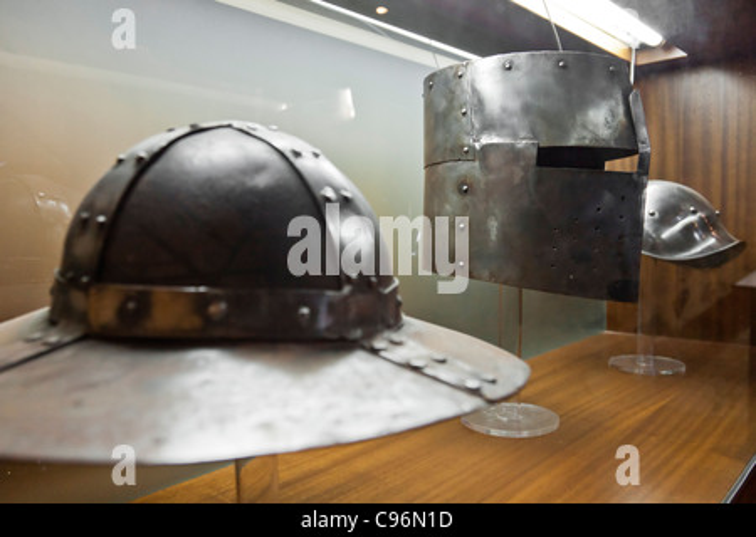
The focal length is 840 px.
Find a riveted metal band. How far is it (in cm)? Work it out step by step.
Position in the image: (239, 311)
Endpoints: (88, 311), (400, 314)
Size in pixels = √((400 - 88)² + (314 - 311)²) = 312 px
Physical size ≈ 21.3 cm
Depth = focal length × physical size / size in pixels = 840 × 21.3 / 312 = 57.3 cm
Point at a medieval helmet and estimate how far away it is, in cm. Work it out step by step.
Position in the image: (540, 170)
Endpoints: (481, 59), (610, 299)
Size in pixels = √((610 - 481)² + (299 - 59)²) = 272 px
Physical size ≈ 29.5 cm
Depth = focal length × physical size / size in pixels = 840 × 29.5 / 272 = 91.1 cm
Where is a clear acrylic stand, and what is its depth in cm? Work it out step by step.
Position in the image: (514, 410)
Endpoints: (511, 437), (521, 289)
Size in pixels = √((521 - 511)² + (437 - 289)²) = 148 px
Physical size ≈ 17.9 cm
Depth = focal length × physical size / size in pixels = 840 × 17.9 / 148 = 101.6 cm
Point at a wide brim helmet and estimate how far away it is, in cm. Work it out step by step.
Position in the image: (686, 227)
Endpoints: (645, 195), (729, 259)
Size in pixels = √((729 - 645)² + (259 - 195)²) = 106 px
Physical size ≈ 15.5 cm
Depth = focal length × physical size / size in pixels = 840 × 15.5 / 106 = 122.8 cm
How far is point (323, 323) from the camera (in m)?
0.589
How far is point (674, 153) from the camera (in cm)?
127.2
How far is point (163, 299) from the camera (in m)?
0.569
